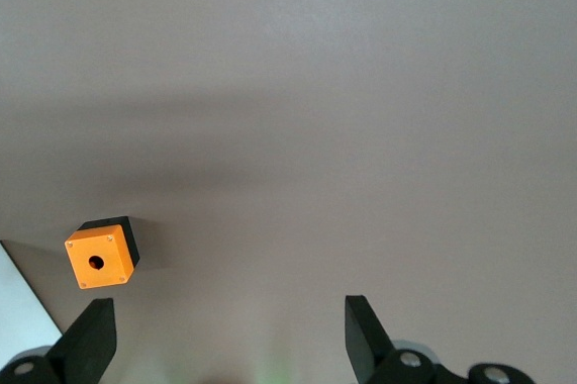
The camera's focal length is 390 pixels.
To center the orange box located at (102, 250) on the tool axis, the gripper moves 19.9 cm to the left and 10.9 cm down.
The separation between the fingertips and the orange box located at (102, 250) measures 43.4 cm.
